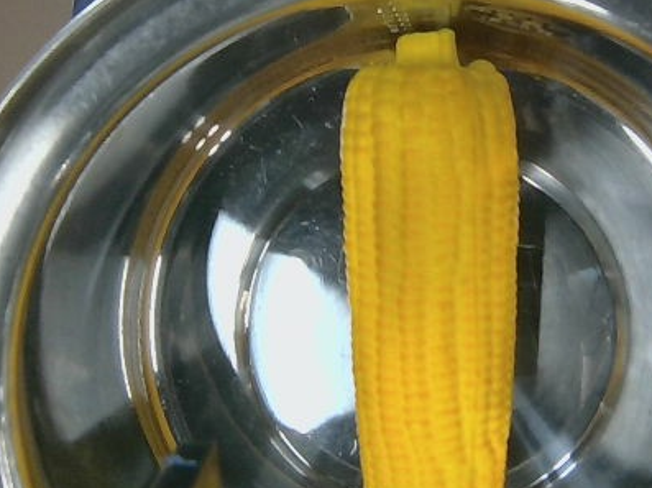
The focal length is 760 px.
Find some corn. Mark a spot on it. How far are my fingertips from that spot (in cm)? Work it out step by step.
Where the fingertips would meet: at (446, 458), depth ≈ 16.0 cm
Corn: at (427, 122), depth ≈ 20.0 cm
Ahead = object depth - fingertip depth = 20.0 - 16.0 = 4.0 cm
Right of the fingertips ≈ -0.2 cm
Down from the fingertips ≈ -7.4 cm
Distance = √(ahead² + right² + down²) = √(4.0² + (-0.2)² + (-7.4)²) = 8.4 cm
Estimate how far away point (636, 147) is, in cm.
23.4
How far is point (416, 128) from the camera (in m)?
0.20
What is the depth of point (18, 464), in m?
0.19
